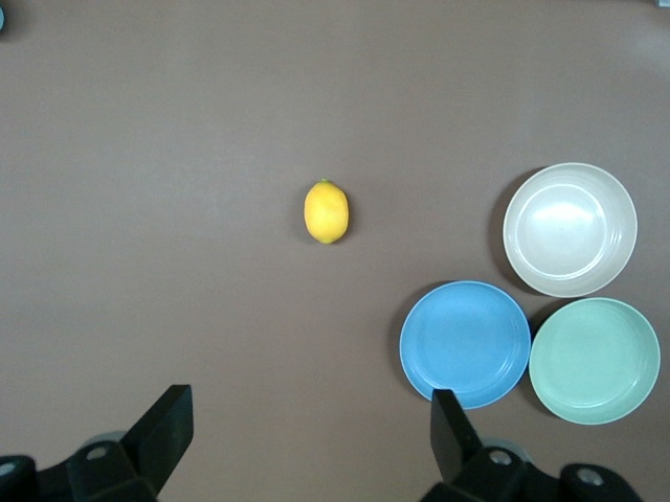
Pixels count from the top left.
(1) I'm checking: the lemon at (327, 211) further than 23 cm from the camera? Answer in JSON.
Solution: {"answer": true}
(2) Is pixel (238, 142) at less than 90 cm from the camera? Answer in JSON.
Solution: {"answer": true}
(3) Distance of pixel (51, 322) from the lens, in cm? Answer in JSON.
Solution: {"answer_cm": 63.5}
